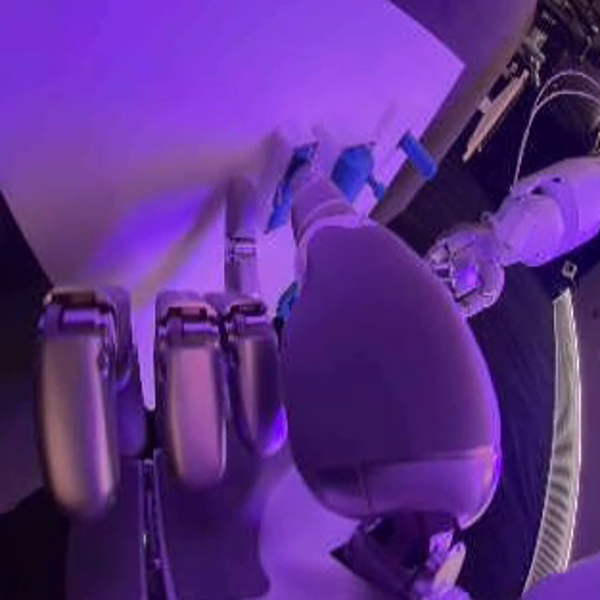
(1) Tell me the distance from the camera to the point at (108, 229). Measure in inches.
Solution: Roughly 3.2 inches.
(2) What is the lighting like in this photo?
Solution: The scene is lit with a strong purple light, and the background is dark.
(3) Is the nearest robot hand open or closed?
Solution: It looks partly closed, with its thumb and fingers curved inward rather than spread wide.
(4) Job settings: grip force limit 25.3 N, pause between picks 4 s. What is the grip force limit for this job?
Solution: The grip force limit is 25.3 N.
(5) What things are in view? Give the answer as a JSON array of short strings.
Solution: ["robot hand with metallic fingers", "second robot hand and arm", "pale flat surface", "small blue objects", "thin cable"]
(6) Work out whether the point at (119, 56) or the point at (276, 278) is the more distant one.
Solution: The point at (276, 278).
